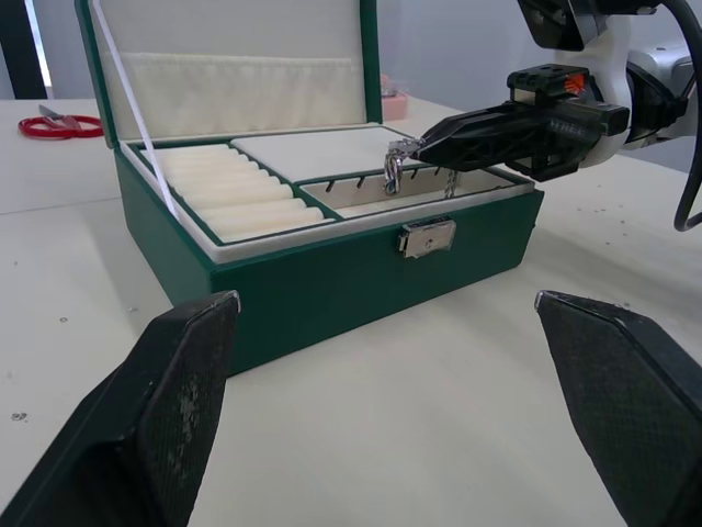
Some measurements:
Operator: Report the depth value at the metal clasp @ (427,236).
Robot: 22.2 centimetres
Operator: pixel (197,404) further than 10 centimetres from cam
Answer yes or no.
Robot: No
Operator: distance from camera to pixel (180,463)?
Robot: 6.7 centimetres
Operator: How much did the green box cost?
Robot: I can't tell the box's price from the photo.
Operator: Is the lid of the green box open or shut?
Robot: It's open.
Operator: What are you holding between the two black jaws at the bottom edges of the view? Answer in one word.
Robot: Nothing
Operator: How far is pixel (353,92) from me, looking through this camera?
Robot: 39.9 centimetres
